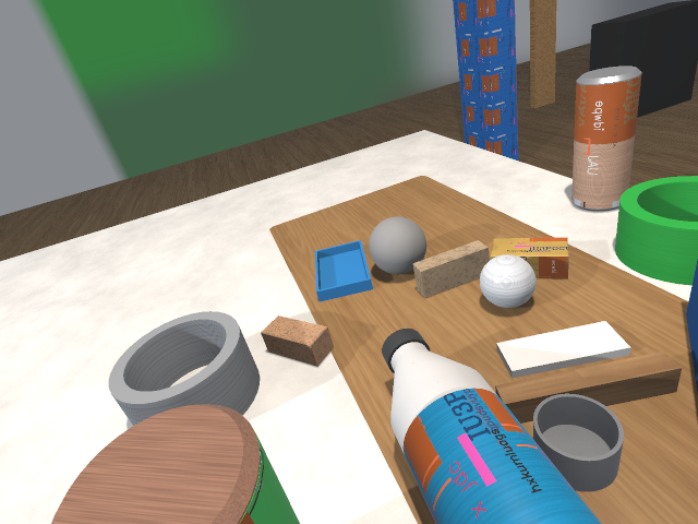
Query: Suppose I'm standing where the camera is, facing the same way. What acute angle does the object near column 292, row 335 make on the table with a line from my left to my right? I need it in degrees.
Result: 32°
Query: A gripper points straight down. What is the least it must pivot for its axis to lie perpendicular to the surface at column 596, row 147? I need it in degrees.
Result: 90°
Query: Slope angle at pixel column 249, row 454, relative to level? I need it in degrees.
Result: 45°
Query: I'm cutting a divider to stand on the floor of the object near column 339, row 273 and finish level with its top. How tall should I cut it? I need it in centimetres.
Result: 0.9 cm
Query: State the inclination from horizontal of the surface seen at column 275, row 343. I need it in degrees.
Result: 90°
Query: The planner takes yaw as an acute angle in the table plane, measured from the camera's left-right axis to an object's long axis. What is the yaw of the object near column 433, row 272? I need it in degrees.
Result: 17°
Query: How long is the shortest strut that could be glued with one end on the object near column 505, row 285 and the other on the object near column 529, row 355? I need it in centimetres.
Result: 3.2 cm
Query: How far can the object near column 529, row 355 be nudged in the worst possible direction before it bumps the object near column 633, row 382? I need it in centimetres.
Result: 2.0 cm
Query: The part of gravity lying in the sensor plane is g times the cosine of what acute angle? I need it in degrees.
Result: 29°
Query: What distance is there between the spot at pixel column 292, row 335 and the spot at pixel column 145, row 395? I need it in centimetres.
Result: 11.2 cm
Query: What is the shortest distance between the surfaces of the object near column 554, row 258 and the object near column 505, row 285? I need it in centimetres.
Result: 1.5 cm
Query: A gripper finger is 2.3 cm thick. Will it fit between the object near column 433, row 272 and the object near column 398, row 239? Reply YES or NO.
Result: NO
